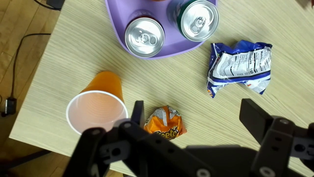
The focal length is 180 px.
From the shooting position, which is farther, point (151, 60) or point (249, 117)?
point (151, 60)

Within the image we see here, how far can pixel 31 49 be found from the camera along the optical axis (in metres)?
1.049

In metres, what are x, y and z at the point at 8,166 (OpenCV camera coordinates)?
(-1.073, 0.558, 1.295)

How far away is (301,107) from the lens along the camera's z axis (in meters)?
0.474

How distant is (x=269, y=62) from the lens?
347 millimetres

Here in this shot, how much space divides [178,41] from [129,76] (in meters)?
0.123

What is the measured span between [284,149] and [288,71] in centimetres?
41.5

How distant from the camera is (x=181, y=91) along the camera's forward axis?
16.12 inches

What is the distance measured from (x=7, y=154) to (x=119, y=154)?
1.767 m

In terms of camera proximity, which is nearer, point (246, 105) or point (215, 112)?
point (246, 105)

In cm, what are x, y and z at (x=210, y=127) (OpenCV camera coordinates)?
(13.5, 10.3, 47.0)

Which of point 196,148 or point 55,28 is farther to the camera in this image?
point 55,28

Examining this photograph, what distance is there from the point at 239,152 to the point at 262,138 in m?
0.047

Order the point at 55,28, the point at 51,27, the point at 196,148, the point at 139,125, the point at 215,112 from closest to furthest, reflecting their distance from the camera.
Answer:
the point at 196,148
the point at 139,125
the point at 55,28
the point at 215,112
the point at 51,27

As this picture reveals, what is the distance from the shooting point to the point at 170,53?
34.9 centimetres

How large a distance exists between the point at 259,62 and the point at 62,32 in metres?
0.370

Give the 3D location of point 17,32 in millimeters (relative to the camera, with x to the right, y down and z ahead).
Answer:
(-779, -310, 999)

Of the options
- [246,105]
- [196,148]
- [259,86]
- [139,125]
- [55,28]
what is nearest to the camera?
[196,148]

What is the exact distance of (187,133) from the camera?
46.9 cm

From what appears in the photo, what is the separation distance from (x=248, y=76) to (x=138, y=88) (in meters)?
0.222

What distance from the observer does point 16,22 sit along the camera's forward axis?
0.975 meters

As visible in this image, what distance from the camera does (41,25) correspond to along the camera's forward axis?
99.3cm

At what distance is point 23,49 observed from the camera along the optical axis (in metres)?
1.045
